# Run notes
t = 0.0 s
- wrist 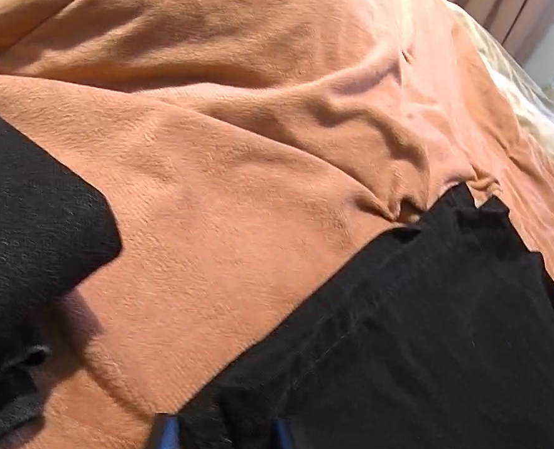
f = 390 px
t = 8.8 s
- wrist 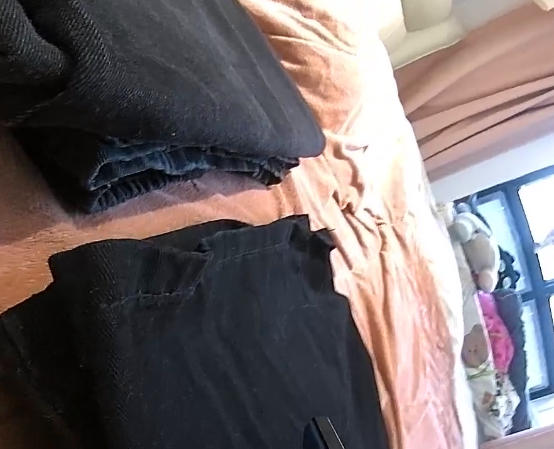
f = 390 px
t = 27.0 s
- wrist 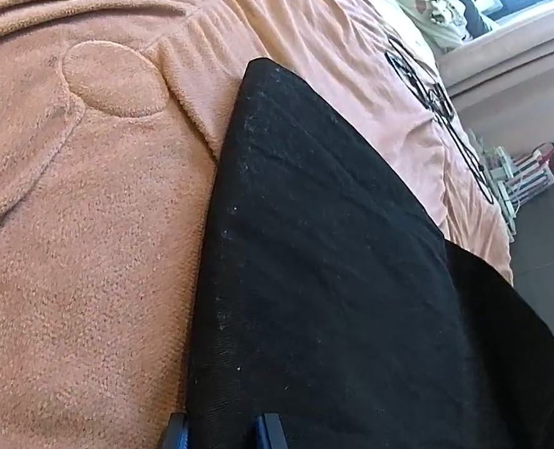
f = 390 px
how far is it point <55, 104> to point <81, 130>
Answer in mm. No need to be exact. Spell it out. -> Sixteen millimetres.
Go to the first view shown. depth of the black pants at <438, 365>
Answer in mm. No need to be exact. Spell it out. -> One hundred forty-nine millimetres.
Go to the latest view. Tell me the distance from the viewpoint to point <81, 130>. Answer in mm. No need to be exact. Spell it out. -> One hundred thirty-eight millimetres.
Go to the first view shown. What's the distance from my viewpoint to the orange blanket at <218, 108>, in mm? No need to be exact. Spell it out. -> Two hundred seven millimetres.
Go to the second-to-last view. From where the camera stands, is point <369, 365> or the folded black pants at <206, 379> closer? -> The folded black pants at <206, 379>.
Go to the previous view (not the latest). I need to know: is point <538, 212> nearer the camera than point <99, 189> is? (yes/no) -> No.
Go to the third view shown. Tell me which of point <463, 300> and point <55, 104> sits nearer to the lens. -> Point <55, 104>.
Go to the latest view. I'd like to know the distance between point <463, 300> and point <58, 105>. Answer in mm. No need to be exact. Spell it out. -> Three hundred twenty-nine millimetres.
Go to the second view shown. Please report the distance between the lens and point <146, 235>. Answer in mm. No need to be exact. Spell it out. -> One hundred forty-nine millimetres.
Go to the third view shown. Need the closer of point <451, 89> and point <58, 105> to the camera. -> Point <58, 105>.
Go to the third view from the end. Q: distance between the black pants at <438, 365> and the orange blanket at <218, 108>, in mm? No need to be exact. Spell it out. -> One hundred sixty-nine millimetres.
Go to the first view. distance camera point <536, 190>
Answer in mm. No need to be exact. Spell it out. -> Four hundred seventy-one millimetres.
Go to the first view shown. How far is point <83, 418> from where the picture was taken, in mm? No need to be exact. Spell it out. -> Ninety-three millimetres.
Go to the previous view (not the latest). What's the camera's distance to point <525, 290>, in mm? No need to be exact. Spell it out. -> Two thousand one hundred seventy-one millimetres.
